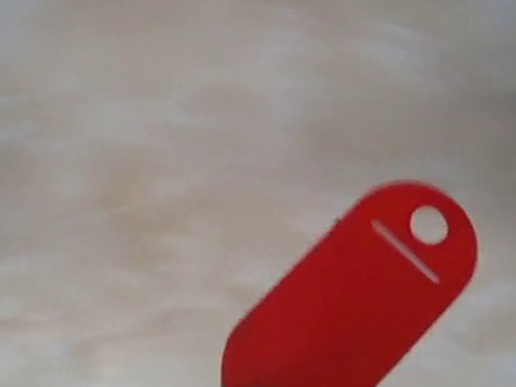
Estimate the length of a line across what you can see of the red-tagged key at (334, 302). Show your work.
Actual size ≈ 2.2 cm
Edge pixels: (295, 266), (398, 361)
Size in pixels = √((398 - 295)² + (361 - 266)²) = 140 px
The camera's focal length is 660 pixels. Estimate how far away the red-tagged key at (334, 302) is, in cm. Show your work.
Distance = focal length × actual size / size in pixels = 660 × 2.2 / 140 = 10.4 cm
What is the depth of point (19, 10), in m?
0.23
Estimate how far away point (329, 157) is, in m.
0.19
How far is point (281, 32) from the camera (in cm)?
19.5
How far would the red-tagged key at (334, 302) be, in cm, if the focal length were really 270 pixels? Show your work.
Distance = focal length × actual size / size in pixels = 270 × 2.2 / 140 = 4.2 cm
